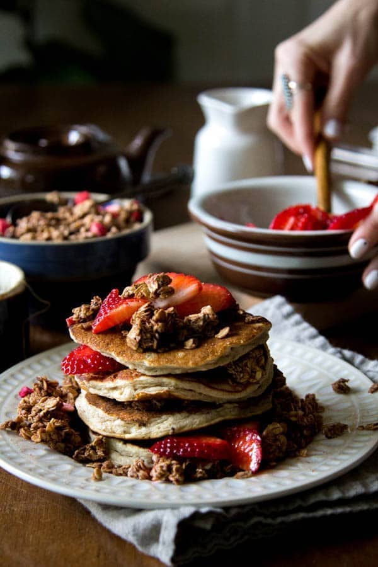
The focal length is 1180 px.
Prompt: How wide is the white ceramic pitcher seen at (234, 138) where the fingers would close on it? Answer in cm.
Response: 10.3

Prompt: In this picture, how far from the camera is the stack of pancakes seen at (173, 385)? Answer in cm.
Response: 68.5

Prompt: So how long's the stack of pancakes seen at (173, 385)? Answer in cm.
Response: 11.8

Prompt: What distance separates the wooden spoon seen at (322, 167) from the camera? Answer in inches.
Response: 41.2

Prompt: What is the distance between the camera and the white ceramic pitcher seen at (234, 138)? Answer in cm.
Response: 121.7

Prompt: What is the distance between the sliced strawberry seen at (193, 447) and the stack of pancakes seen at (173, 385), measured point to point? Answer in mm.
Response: 37

